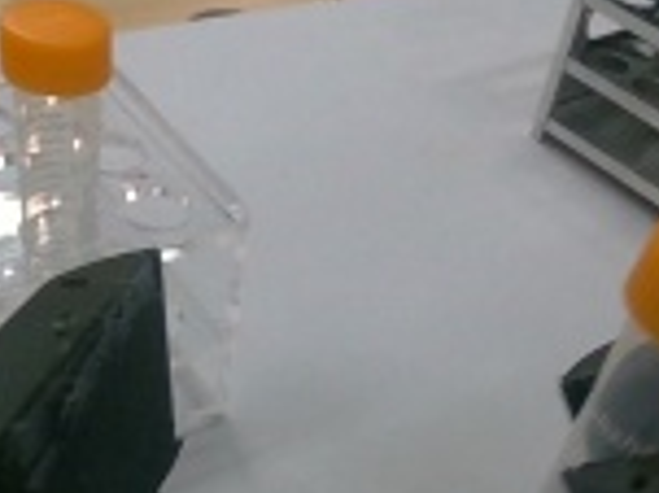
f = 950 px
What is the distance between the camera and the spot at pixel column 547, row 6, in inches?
Roughly 21.4 in from the viewpoint.

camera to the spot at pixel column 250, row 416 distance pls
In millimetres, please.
Depth: 275 mm.

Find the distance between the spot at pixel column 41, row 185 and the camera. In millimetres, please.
That's 200 mm.

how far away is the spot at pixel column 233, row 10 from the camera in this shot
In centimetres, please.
I'd estimate 51.6 cm.

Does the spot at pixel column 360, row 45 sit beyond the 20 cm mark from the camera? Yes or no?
Yes.

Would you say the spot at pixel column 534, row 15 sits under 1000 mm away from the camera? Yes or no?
Yes.

